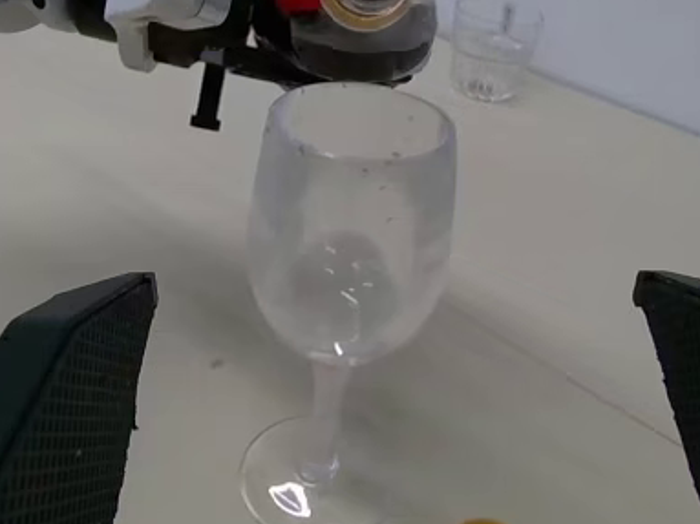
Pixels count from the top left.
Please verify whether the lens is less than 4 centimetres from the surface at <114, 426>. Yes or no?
no
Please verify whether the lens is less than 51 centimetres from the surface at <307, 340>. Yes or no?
yes
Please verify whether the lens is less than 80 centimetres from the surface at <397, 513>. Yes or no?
yes
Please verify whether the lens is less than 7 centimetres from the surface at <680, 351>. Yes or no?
no
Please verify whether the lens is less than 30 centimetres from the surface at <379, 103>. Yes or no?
yes
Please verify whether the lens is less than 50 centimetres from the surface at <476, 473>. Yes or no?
yes
